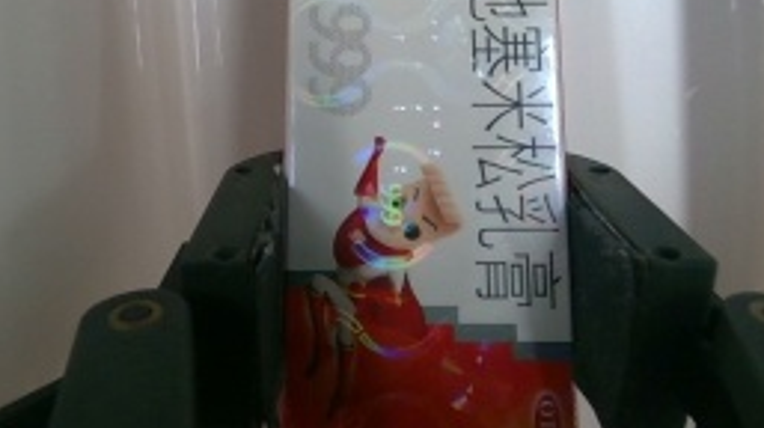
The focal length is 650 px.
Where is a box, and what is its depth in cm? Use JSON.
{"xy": [426, 298], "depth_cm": 8.8}
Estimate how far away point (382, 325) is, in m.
0.087
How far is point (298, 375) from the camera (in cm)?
8.6
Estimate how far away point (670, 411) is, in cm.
7.5
